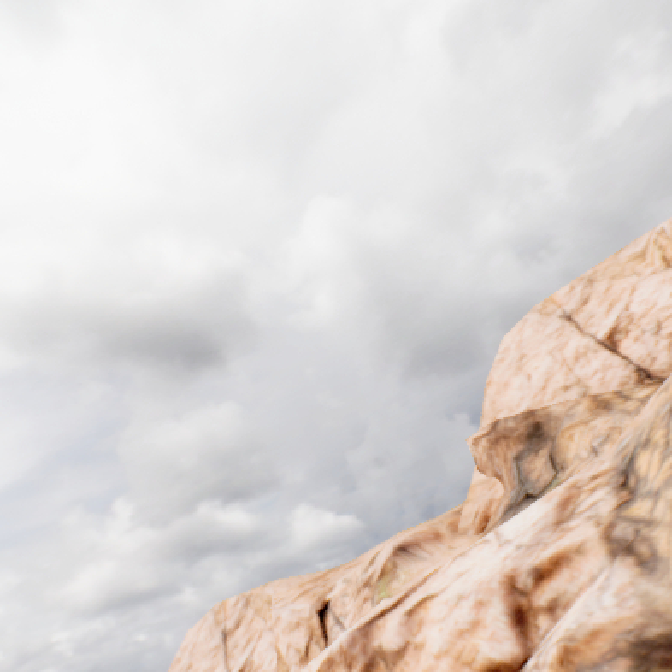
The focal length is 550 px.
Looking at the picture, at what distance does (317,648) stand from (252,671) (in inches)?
409

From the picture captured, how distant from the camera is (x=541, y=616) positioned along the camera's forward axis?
1218 centimetres

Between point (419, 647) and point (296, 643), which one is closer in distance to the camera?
point (419, 647)

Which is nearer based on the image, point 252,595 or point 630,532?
point 630,532

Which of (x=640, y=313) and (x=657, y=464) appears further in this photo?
(x=640, y=313)

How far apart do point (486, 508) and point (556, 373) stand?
998 cm

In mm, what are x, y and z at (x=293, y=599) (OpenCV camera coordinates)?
(-3005, 19504, 40455)

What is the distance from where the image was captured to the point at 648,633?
9.70m

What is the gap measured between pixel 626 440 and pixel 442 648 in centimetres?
736

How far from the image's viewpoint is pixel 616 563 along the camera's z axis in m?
11.2

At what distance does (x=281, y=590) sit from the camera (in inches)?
1715

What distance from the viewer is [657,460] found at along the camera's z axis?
12.5 metres

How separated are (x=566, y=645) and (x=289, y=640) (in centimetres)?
3281

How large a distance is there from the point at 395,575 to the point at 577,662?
23.7 meters

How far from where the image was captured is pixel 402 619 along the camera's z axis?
46.3 feet

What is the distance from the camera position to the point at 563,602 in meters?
12.0

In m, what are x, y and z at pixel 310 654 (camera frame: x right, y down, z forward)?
(-1.57, 21.23, 36.39)

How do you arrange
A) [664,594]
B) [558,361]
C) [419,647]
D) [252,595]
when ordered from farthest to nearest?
[252,595], [558,361], [419,647], [664,594]

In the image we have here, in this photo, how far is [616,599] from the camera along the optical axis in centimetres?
1053

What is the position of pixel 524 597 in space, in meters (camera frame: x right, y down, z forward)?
(4.45, 6.16, 12.56)

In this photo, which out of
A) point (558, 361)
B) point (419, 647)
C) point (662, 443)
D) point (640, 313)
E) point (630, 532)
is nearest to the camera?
point (630, 532)

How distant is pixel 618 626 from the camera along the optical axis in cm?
1007

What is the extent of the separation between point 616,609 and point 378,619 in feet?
21.1
